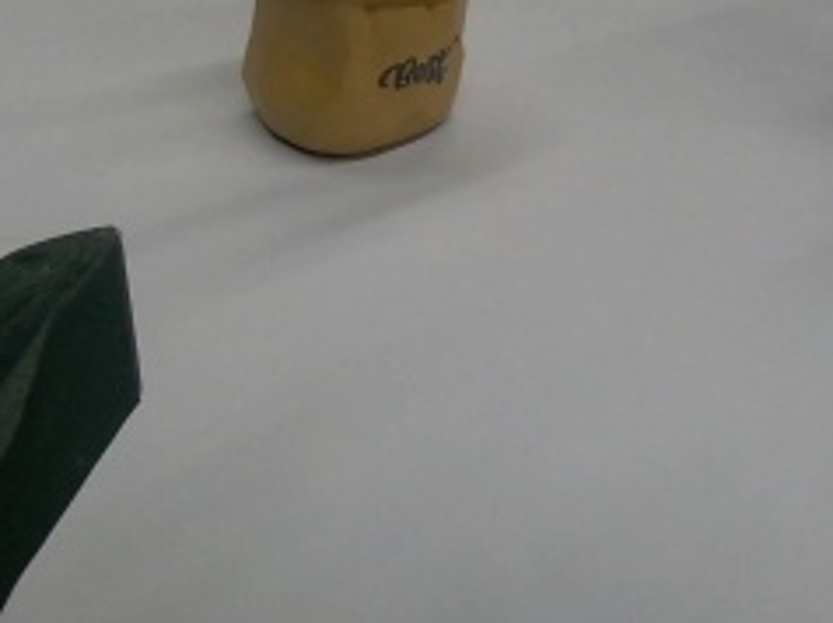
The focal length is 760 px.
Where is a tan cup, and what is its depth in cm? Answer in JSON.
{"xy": [355, 50], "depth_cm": 25.5}
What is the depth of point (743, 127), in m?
0.336
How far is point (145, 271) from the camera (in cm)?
22.0
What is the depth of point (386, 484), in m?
0.171
